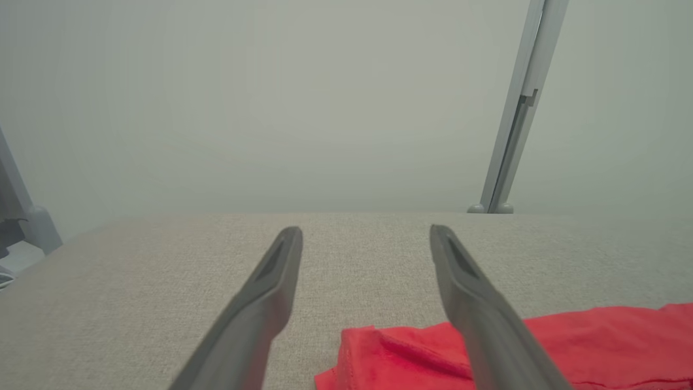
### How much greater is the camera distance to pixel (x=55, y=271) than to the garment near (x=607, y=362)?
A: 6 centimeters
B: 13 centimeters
B

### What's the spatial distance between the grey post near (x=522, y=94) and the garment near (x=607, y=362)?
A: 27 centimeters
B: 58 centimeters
B

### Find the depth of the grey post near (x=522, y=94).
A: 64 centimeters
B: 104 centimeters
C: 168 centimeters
A

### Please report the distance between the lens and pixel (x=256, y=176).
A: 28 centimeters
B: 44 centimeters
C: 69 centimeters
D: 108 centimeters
C

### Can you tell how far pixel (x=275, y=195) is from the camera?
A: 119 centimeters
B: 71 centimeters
B

